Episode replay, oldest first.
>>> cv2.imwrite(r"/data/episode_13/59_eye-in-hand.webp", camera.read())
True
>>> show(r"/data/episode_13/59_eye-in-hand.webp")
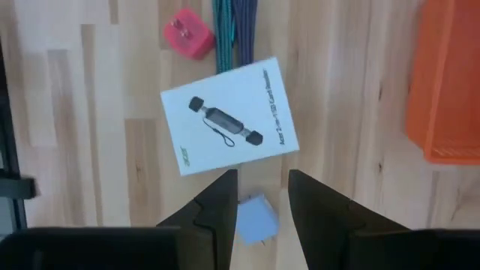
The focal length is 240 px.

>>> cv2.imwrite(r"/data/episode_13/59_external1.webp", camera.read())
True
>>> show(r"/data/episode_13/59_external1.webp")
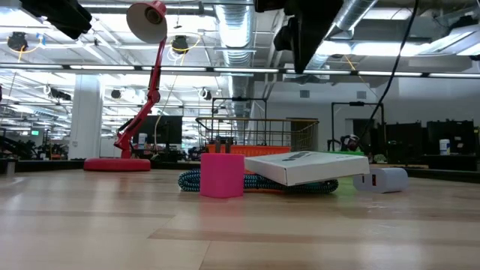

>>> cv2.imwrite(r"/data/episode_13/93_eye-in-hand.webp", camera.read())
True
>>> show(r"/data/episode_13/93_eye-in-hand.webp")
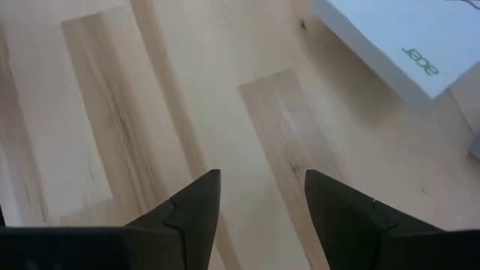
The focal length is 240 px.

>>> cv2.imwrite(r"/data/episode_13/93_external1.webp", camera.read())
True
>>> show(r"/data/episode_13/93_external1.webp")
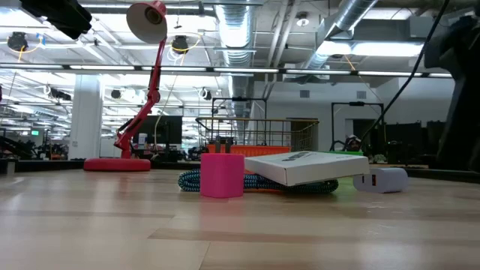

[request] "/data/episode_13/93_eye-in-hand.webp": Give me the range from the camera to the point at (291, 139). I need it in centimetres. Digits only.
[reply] 14.5
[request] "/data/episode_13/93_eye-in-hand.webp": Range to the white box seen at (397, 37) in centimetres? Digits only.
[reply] 12.2
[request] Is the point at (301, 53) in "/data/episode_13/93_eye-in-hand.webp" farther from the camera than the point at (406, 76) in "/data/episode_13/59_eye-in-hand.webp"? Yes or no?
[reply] no
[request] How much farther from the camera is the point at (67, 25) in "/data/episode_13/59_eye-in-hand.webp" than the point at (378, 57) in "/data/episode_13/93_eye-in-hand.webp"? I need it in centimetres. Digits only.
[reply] 13.6
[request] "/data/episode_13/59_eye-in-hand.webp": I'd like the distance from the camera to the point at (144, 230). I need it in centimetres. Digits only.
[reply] 3.6
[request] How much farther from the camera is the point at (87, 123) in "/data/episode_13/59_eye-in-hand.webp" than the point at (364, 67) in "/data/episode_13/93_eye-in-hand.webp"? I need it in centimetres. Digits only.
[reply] 12.0
